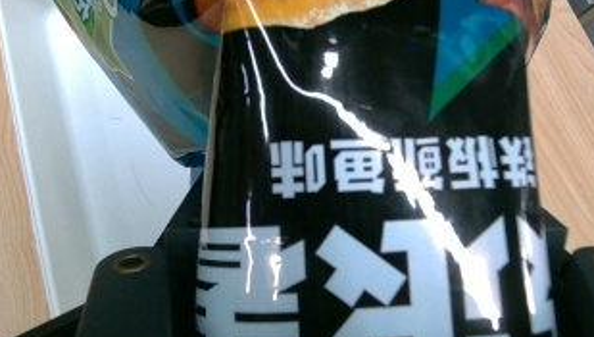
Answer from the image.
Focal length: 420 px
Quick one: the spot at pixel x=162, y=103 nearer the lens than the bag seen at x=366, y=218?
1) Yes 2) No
2)
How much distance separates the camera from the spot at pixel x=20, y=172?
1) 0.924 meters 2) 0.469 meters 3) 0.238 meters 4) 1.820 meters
3)
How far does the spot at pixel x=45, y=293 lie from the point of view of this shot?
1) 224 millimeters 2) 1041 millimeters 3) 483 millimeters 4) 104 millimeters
1)
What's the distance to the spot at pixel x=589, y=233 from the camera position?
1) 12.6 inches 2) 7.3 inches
1)
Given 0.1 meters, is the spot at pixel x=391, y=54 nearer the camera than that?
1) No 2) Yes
2)
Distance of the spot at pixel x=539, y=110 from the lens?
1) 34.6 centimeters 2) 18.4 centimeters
1)
